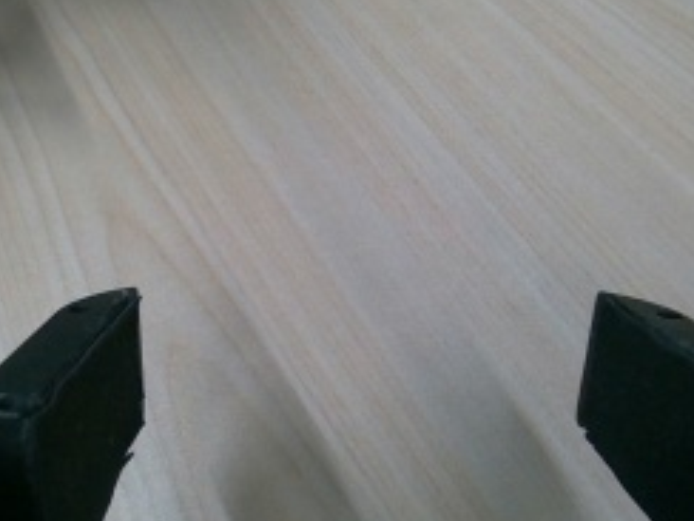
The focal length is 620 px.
> Tell me the distance between the camera and pixel 635,180. (in inches)
about 5.8 inches
> Range to pixel 78,394, in inches?
about 2.8 inches
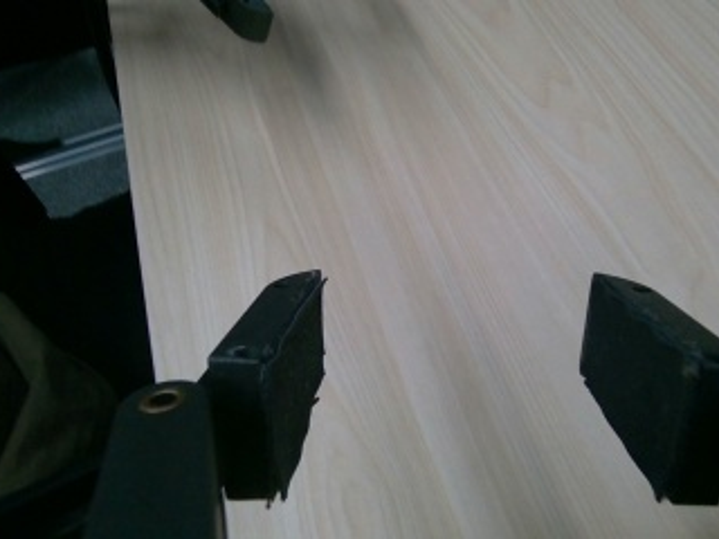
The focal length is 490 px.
> Tell me the distance between the camera and pixel 21,340. (in inches)
about 13.6 inches
> Range to pixel 237,445, in inches?
about 2.9 inches
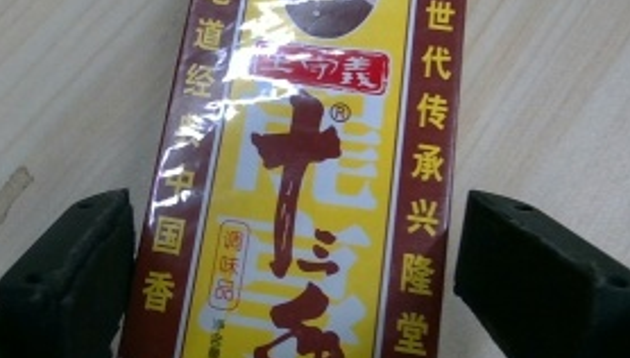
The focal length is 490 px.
> Tell me the distance between the camera and pixel 89,39. (in inches)
about 5.1 inches
> Range to pixel 21,32, in inches?
about 5.1 inches
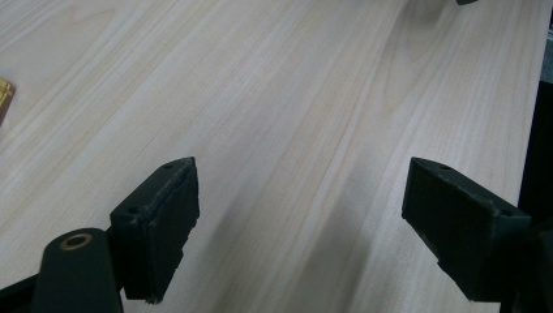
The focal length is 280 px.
> Tell me the distance between the camera and pixel 292,168. (in inches)
about 5.2 inches
> Range to pixel 175,84, in inches?
about 5.8 inches
